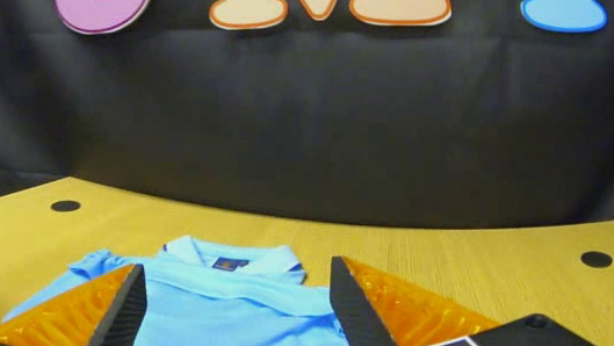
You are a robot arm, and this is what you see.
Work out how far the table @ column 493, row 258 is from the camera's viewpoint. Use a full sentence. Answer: The picture puts the table @ column 493, row 258 at a depth of 0.461 meters.
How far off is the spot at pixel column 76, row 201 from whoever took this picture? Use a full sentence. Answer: The depth at the spot at pixel column 76, row 201 is 0.560 meters.
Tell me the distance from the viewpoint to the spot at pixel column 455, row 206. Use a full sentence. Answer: Measured from the camera, the spot at pixel column 455, row 206 is 0.552 meters away.
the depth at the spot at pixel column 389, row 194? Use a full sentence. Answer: Along the camera's viewing axis, the spot at pixel column 389, row 194 is 0.560 meters out.
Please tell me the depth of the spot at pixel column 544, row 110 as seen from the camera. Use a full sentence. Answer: By my estimate, the spot at pixel column 544, row 110 is 0.478 meters from the camera.
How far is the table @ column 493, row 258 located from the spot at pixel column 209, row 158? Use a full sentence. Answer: The 3D distance between the table @ column 493, row 258 and the spot at pixel column 209, row 158 comes to 0.467 meters.
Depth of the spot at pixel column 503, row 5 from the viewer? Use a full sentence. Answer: By my estimate, the spot at pixel column 503, row 5 is 0.444 meters from the camera.
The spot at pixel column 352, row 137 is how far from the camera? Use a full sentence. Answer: The distance from the camera to the spot at pixel column 352, row 137 comes out to 0.536 meters.
